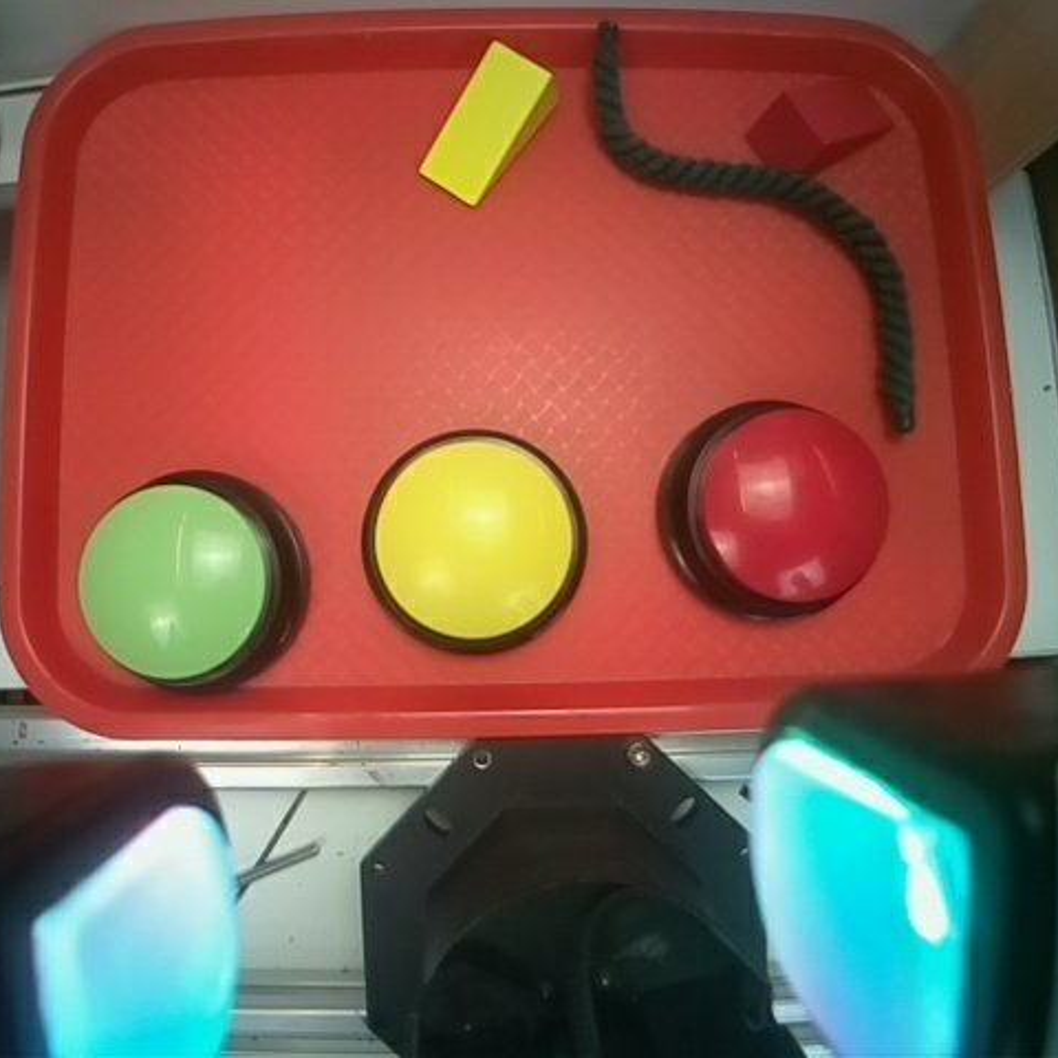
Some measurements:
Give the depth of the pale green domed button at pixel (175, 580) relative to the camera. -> Its depth is about 0.257 metres.
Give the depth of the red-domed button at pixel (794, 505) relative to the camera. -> Its depth is about 0.263 metres.
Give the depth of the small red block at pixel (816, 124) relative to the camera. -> Its depth is about 0.293 metres.
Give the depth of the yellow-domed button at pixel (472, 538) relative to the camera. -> Its depth is about 0.262 metres.
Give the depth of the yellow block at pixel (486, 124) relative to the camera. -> Its depth is about 0.293 metres.
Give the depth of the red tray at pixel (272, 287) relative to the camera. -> Its depth is about 0.301 metres.
